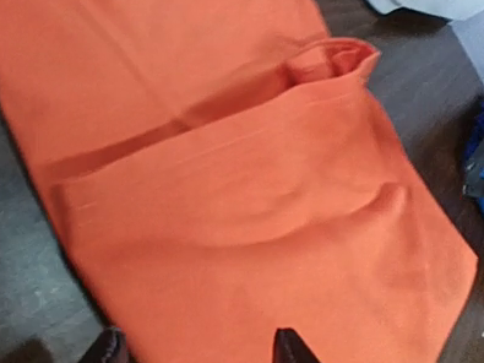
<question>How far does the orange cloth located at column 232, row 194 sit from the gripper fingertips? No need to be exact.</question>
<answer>Approximately 93 mm</answer>
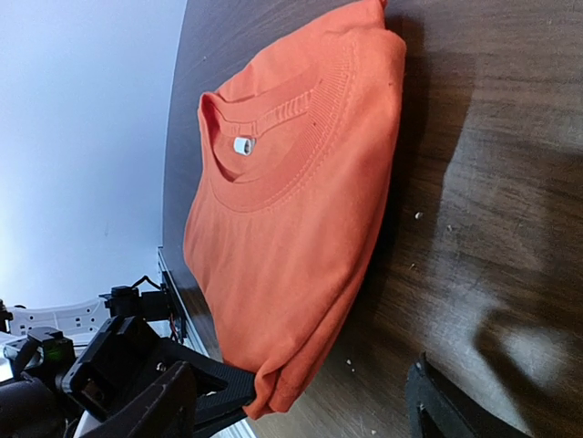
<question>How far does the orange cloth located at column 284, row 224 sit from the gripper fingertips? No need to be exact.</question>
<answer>Approximately 76 mm</answer>
